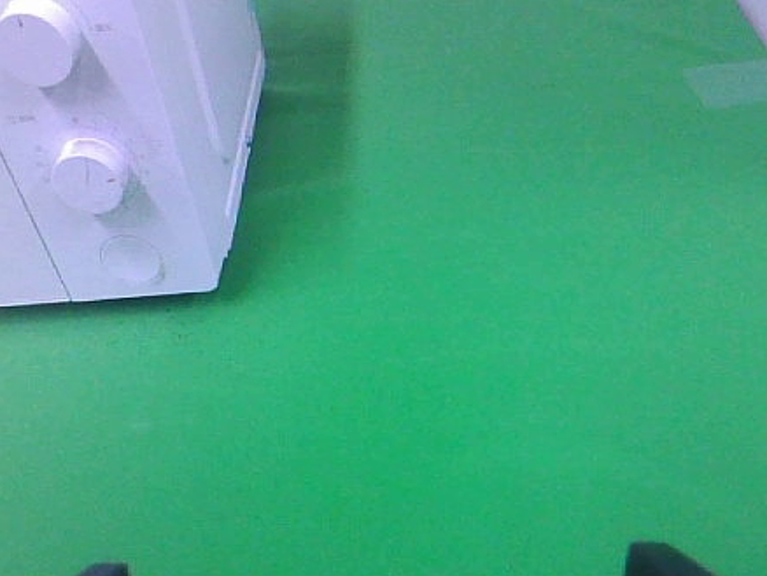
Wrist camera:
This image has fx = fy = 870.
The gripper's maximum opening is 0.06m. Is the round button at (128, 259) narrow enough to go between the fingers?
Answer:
Yes.
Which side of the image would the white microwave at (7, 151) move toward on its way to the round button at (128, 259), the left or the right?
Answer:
Right.
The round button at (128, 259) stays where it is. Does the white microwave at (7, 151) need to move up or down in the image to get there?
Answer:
Down.
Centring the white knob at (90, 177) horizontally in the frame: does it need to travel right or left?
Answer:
Right.
